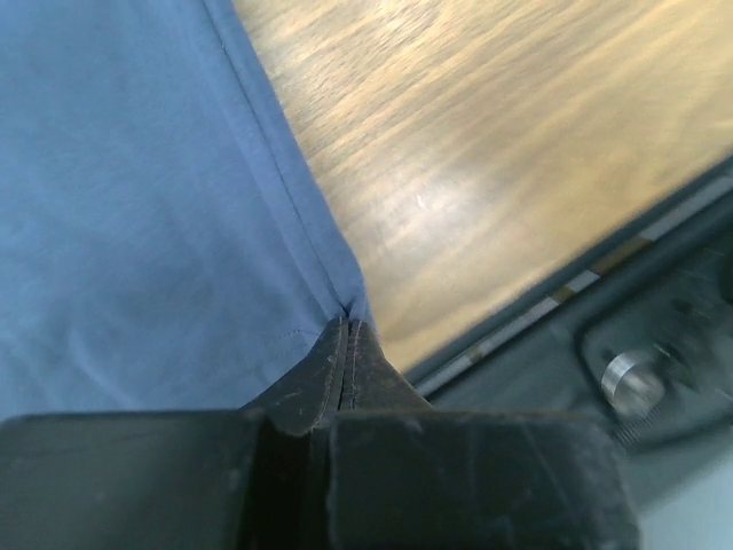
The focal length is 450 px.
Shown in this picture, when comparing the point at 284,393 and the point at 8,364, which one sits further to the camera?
the point at 8,364

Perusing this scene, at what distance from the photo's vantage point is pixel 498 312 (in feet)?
0.636

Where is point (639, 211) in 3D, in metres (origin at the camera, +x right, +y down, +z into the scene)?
(0.118, -0.031, 0.194)

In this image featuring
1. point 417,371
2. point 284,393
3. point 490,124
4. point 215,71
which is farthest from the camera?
point 417,371

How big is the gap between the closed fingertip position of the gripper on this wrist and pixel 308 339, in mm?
32

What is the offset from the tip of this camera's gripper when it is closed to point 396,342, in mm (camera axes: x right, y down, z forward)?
(17, 9, 38)

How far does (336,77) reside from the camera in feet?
0.517

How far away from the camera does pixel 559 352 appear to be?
0.667ft

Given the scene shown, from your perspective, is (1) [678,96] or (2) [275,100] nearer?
(2) [275,100]

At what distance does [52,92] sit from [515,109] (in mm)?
161

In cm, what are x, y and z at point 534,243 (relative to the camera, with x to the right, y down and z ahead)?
(6.9, -1.6, 18.8)

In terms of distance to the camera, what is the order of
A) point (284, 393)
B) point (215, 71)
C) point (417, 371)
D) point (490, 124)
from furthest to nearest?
point (417, 371), point (490, 124), point (215, 71), point (284, 393)

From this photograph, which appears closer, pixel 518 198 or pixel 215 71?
pixel 215 71

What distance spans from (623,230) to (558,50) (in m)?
0.081

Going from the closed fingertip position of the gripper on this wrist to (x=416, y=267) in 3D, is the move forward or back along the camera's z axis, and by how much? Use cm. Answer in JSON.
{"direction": "forward", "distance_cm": 3.1}

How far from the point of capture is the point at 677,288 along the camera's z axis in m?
0.201

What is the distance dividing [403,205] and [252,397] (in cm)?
9.7

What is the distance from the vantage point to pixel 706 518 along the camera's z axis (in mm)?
248

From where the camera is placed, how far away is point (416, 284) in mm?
183

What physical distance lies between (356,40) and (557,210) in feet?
0.340

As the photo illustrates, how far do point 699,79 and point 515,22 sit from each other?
8.6 centimetres

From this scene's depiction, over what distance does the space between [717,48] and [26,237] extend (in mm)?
274

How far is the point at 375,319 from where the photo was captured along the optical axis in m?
0.182

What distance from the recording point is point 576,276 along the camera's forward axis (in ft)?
0.647

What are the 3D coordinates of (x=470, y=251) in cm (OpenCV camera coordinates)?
(4.1, -1.2, 18.4)

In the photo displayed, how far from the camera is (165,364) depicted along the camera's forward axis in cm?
17.0

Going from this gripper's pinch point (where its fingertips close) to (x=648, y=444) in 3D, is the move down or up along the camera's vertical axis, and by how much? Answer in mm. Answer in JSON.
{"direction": "down", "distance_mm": 65}
